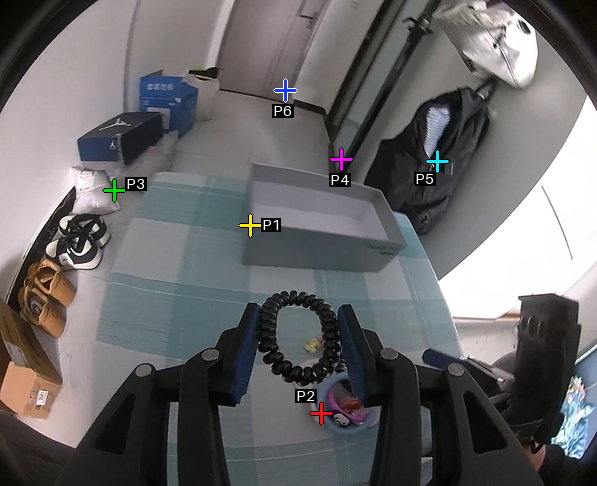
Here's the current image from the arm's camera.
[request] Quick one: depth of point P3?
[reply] From the viewpoint of this photo, point P3 is 70.1 cm away.
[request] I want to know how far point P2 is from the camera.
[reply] Point P2 appears at a camera distance of 15.9 cm.
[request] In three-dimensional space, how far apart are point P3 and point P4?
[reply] The distance of point P3 from point P4 is about 113.1 cm.
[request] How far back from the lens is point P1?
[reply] The camera is separated from point P1 by 19.1 cm.
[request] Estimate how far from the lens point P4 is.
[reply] The distance from the camera to point P4 is 117.2 cm.
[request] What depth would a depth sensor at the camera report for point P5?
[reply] From the lens, point P5 is about 41.5 cm away.
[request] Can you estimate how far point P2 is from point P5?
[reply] Point P2 lies at a distance from point P5 of about 51.9 cm.
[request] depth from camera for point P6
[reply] The z-distance from the camera to point P6 is 188.0 cm.
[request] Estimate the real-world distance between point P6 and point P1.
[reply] Point P6 and point P1 are 234.3 cm apart.
